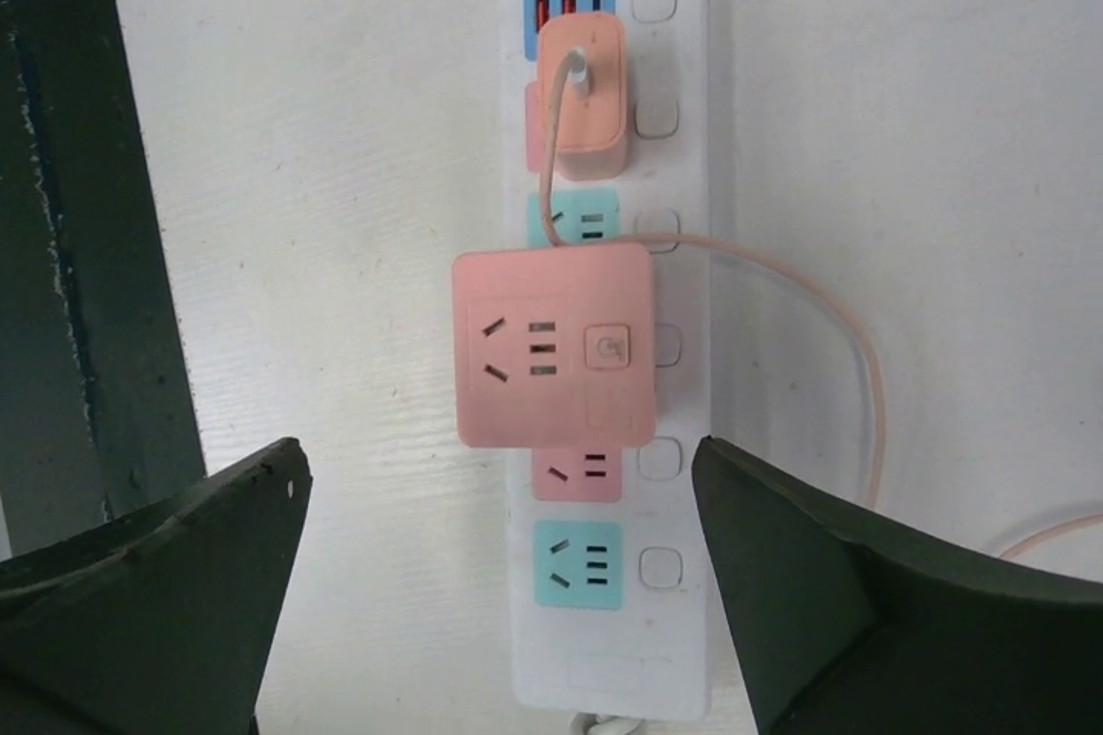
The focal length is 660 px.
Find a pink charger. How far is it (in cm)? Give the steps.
Position in the image: (553, 310)
Endpoints: (552, 248), (556, 445)
Size in the image = √((556 - 552)² + (445 - 248)²) = 197 px
Actual size ≈ 5.7 cm
Depth = focal length · actual size / size in the image = 660 · 5.7 / 197 = 19.1 cm
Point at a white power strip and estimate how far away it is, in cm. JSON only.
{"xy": [613, 578], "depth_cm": 24.8}
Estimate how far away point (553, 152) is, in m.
0.20
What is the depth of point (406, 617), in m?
0.30
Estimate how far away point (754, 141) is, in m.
0.26
